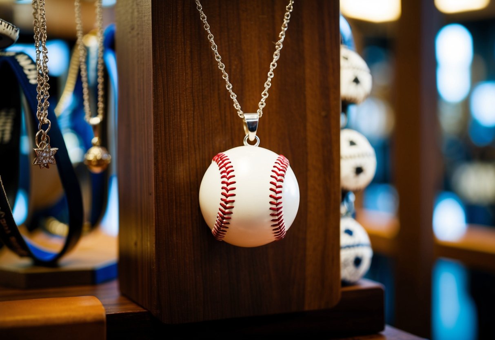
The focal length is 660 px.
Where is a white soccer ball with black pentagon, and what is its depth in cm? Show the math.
Position in the image: (354, 251)
Edge pixels: (352, 218), (355, 282)
Apparent size = sqrt((355 - 352)**2 + (282 - 218)**2) = 64 px
Actual size ~ 1.8 cm
Distance from the camera = focal length * actual size / apparent size = 660 * 1.8 / 64 = 18.6 cm
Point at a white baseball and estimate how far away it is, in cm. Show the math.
Position in the image: (249, 197)
Edge pixels: (247, 246), (251, 145)
Apparent size = sqrt((251 - 247)**2 + (246 - 145)**2) = 101 px
Actual size ~ 2.1 cm
Distance from the camera = focal length * actual size / apparent size = 660 * 2.1 / 101 = 13.7 cm
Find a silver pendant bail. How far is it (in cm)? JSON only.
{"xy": [251, 125], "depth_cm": 14.8}
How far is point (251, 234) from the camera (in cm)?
13.9
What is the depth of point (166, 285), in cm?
14.8
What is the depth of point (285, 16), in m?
0.157
